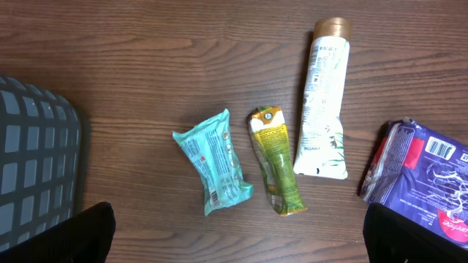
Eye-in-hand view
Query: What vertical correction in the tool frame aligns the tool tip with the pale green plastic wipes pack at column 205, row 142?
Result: 8.1 cm down
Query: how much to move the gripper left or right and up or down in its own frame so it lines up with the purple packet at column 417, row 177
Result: 22.0 cm right; 10.2 cm down
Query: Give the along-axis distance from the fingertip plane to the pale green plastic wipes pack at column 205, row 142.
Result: 20.9 cm
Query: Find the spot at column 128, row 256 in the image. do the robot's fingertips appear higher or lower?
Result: higher
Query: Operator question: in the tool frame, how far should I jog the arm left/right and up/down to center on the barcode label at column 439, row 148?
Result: 24.5 cm right; 6.9 cm down
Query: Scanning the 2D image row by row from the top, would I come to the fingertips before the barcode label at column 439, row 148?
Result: no
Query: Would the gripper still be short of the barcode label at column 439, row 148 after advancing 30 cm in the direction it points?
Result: no
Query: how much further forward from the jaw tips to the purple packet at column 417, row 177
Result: 16.0 cm
